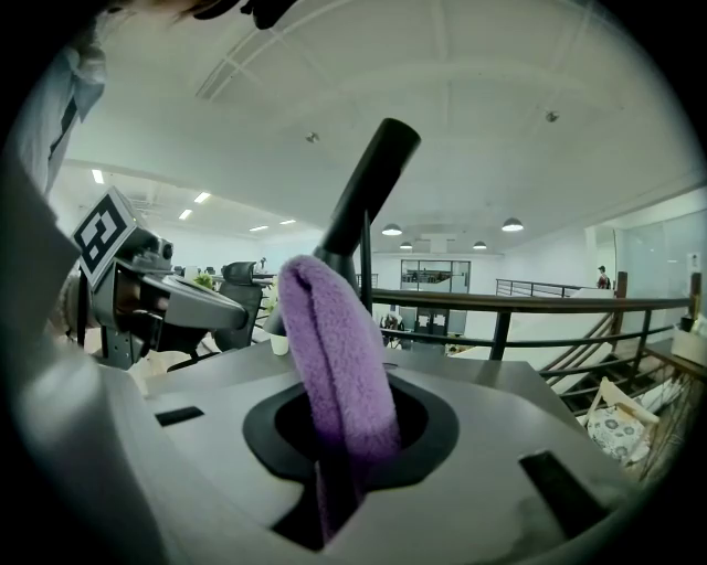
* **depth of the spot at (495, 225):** 179.3 inches
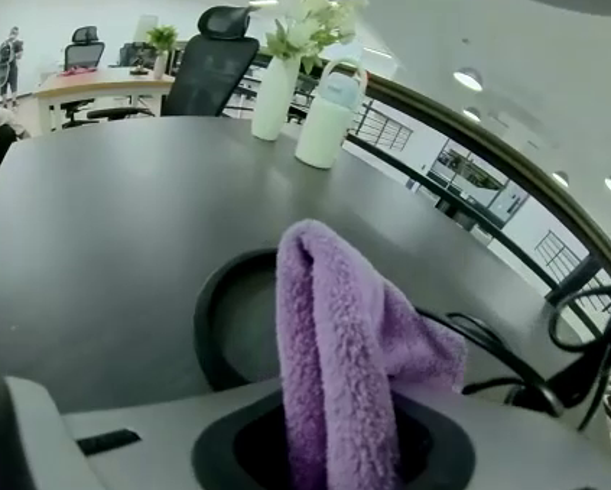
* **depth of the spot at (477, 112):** 159.3 inches
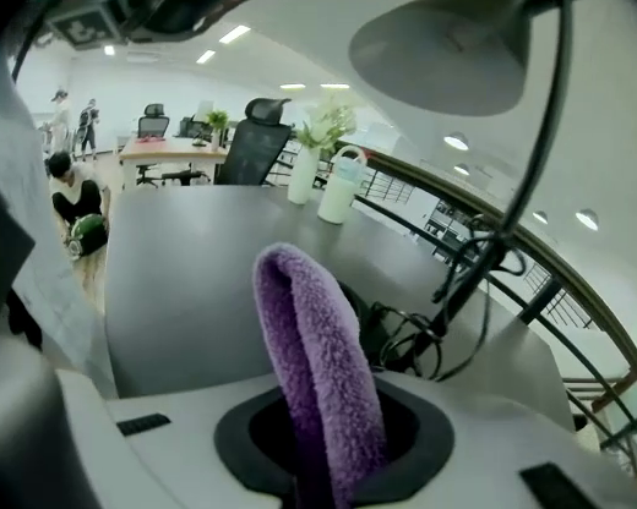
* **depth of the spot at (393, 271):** 16.3 inches
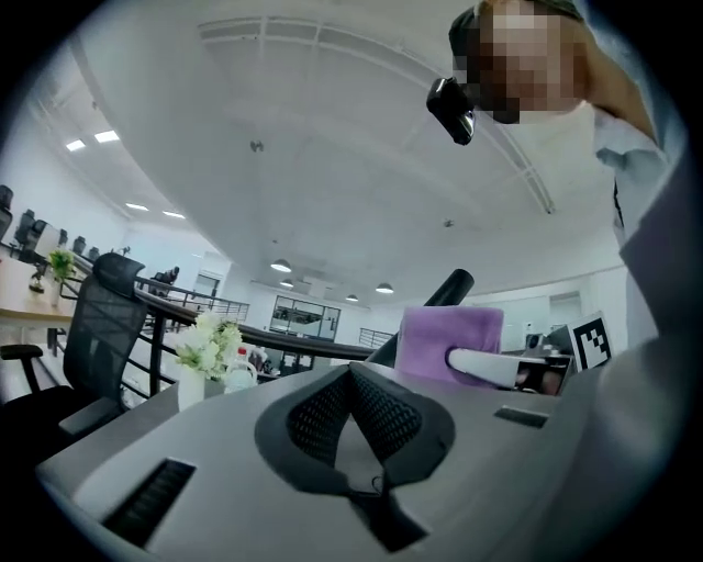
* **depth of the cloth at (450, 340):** 6.4 inches
